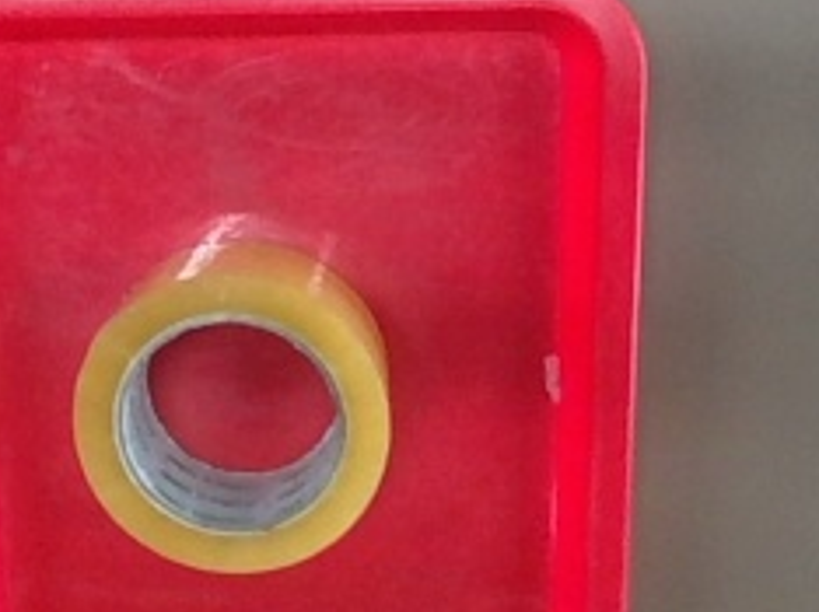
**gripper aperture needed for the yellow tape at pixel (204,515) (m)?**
0.11m

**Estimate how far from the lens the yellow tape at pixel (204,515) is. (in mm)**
496mm

